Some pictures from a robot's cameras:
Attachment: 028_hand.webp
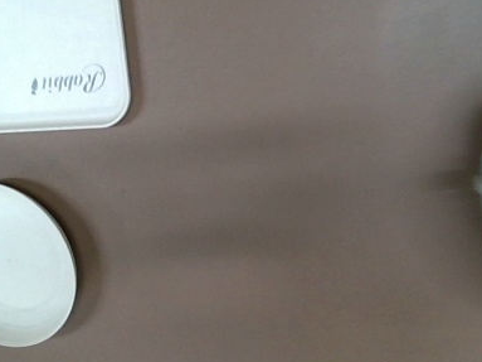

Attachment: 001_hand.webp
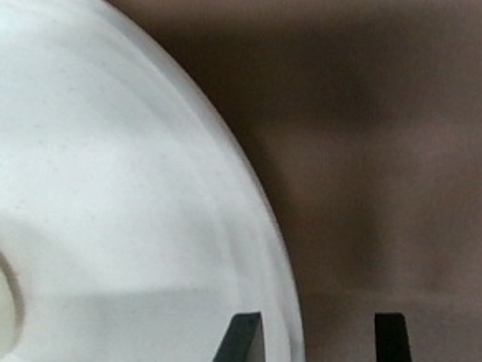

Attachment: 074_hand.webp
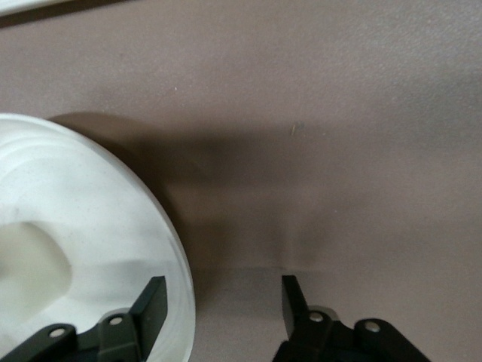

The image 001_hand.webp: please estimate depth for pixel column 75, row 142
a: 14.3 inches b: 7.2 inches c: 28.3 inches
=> b
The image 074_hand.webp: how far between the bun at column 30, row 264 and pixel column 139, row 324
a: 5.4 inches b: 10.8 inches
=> a
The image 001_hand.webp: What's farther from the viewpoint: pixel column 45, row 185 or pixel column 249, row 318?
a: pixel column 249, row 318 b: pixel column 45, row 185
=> b
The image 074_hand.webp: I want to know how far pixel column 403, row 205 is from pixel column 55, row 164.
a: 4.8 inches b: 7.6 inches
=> b
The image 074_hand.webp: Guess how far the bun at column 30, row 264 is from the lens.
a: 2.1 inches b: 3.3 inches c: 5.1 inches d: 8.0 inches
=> d
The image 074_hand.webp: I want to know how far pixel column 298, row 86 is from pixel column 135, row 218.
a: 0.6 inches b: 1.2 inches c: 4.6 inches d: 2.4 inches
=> c
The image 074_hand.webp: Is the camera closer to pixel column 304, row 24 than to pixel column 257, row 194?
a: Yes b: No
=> a
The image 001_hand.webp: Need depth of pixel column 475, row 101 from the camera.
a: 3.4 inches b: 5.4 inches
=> b
